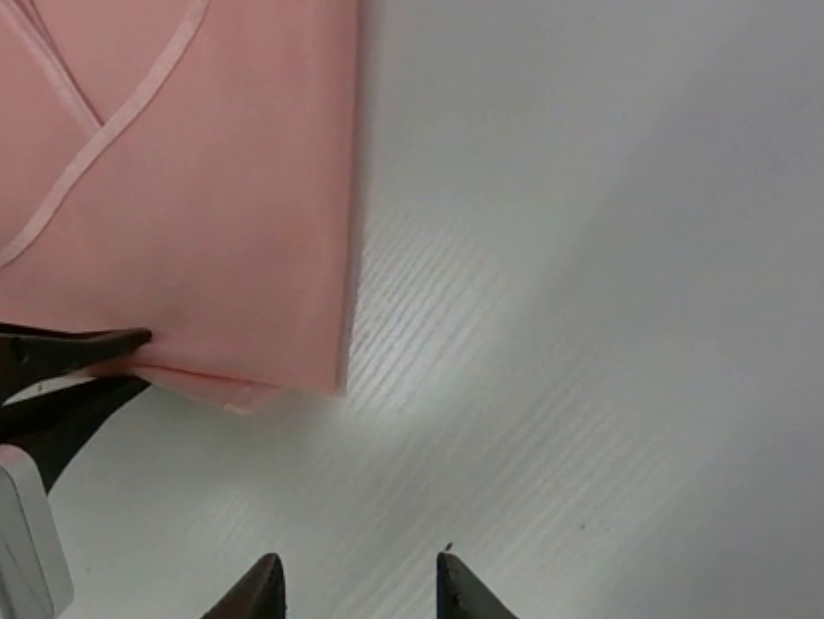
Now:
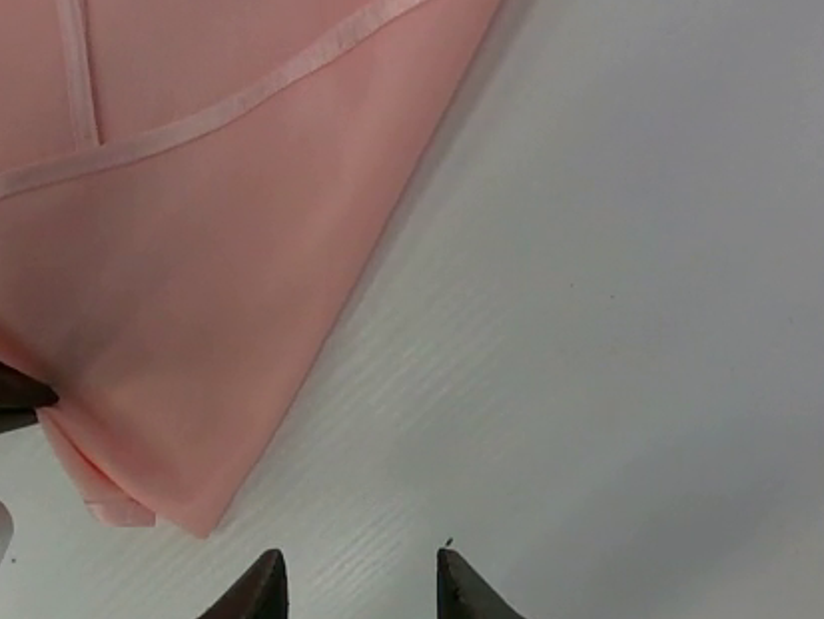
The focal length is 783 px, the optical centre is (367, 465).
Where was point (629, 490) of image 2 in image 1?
out of view
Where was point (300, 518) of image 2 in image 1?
out of view
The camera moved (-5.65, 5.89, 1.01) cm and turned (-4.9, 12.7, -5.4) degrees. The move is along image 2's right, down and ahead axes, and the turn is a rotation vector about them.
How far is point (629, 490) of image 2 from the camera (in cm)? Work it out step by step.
Match in image 1: out of view, so can't triangulate
Depth by eye ≈ 26.2 cm
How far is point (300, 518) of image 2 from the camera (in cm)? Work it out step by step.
Match in image 1: out of view, so can't triangulate
Depth by eye ≈ 28.4 cm
